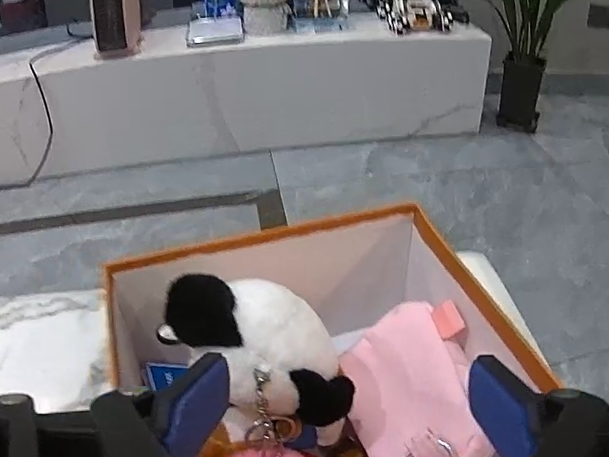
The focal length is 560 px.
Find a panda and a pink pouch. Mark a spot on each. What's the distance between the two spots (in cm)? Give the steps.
Panda: at (247, 321), depth ~ 27.0 cm
Pink pouch: at (407, 374), depth ~ 33.1 cm
Difference in the image plane ~ 9.6 cm
Depth difference = 33.1 - 27.0 = 6.1 cm
Distance = sqrt(difference in the image plane**2 + depth difference**2) = sqrt(9.6**2 + 6.1**2) = 11.4 cm
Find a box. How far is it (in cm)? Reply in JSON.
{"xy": [358, 264], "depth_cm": 39.1}
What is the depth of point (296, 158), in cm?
145.9
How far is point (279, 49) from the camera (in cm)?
132.7
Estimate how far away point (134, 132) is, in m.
1.361
